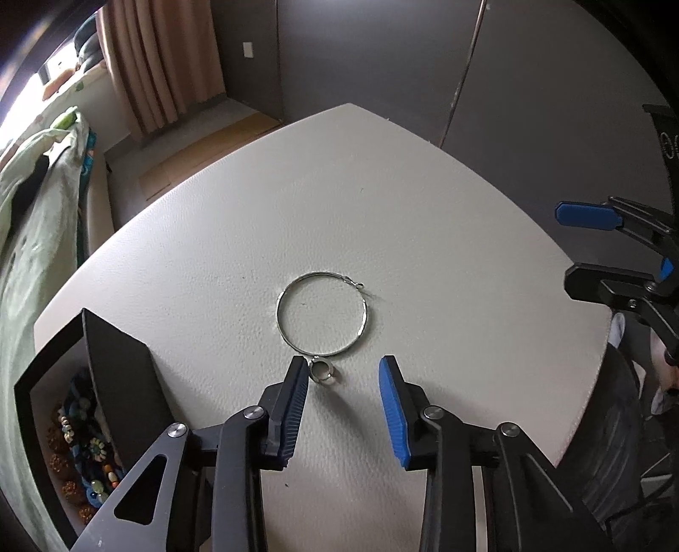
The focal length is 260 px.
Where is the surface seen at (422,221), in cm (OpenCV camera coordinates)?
(5.7, -5.1, 17.2)

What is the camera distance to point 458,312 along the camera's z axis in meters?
0.14

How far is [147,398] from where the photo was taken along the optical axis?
9.8 centimetres

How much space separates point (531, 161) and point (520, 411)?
20.01 inches

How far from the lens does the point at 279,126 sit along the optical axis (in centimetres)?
95.6

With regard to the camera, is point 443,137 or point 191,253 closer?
point 191,253

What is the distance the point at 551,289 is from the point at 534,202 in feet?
1.40

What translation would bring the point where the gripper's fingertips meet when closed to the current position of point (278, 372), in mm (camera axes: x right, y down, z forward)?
(-32, 5, -3)

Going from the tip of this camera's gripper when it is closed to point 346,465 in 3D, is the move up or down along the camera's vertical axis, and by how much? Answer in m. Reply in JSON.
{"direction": "down", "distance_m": 0.047}

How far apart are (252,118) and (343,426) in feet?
4.43

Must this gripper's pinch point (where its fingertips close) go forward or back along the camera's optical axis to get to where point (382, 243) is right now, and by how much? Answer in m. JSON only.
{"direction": "forward", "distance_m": 0.033}

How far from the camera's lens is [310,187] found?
0.18 metres

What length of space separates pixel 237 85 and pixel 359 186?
1.45m

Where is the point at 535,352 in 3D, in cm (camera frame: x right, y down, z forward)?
(12.4, 3.6, 13.1)

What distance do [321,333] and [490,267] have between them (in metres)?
0.12

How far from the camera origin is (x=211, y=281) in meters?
0.15

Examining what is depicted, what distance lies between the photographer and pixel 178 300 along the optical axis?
141 millimetres

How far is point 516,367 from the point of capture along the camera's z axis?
128 millimetres

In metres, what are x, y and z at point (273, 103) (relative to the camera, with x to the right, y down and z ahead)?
(-0.301, -0.856, 0.910)

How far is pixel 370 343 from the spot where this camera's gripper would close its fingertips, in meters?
0.02

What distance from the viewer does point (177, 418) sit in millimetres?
112

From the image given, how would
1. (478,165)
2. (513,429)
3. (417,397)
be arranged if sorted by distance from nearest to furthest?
(513,429)
(417,397)
(478,165)

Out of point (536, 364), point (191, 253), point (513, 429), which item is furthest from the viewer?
point (191, 253)

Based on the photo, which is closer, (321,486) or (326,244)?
(321,486)

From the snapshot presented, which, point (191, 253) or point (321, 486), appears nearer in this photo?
point (321, 486)

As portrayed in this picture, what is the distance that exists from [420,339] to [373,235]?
73mm

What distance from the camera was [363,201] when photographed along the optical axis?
17.8 centimetres
